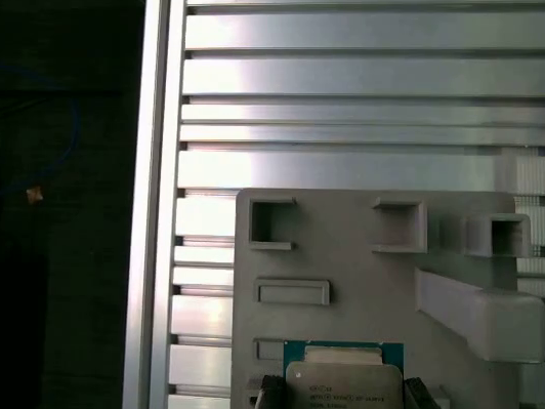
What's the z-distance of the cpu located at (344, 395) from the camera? 13.0 cm.
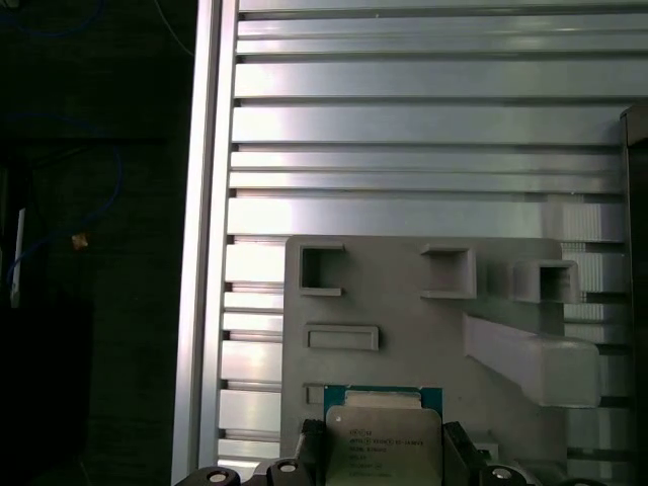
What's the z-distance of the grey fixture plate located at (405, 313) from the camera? 31.3 cm.
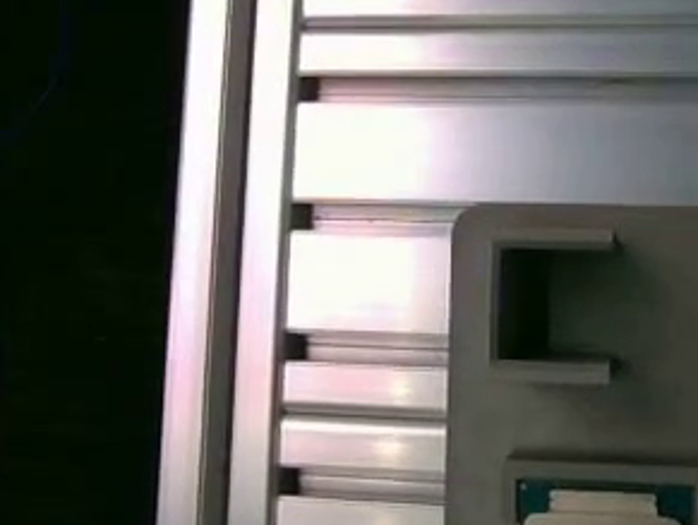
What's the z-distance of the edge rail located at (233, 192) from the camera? 29.9 cm.
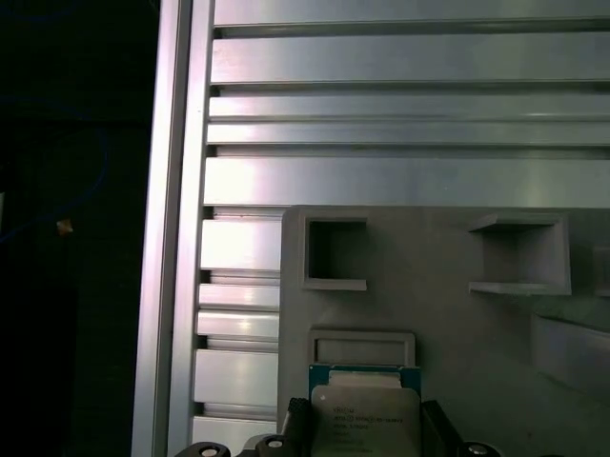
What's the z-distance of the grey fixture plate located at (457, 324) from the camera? 20.8 cm.
